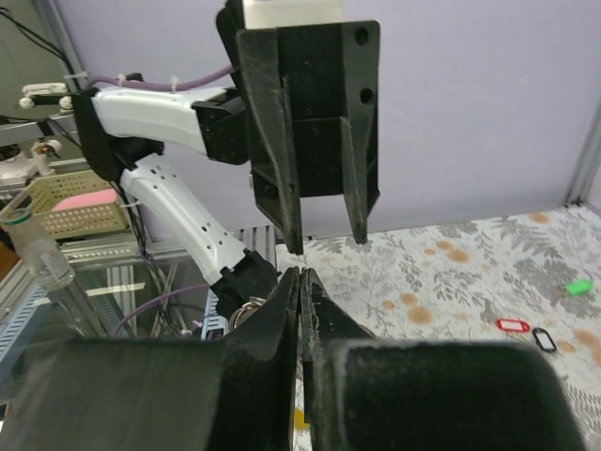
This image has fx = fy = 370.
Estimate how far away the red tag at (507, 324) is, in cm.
56.1
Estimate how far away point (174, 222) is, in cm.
50.3
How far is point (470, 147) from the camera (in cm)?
79.0
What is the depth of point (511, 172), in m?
0.835
